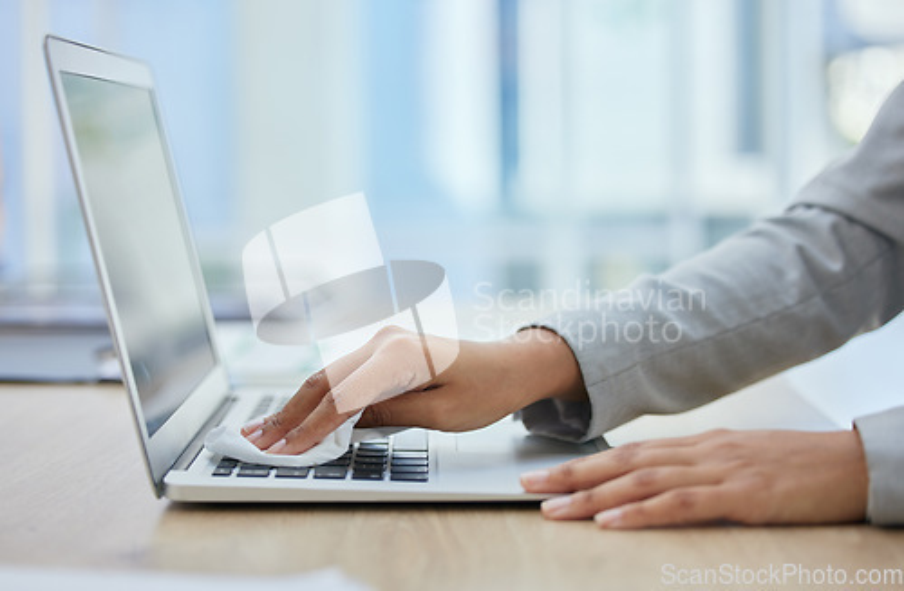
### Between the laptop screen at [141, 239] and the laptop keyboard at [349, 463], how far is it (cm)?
About 17.0 cm

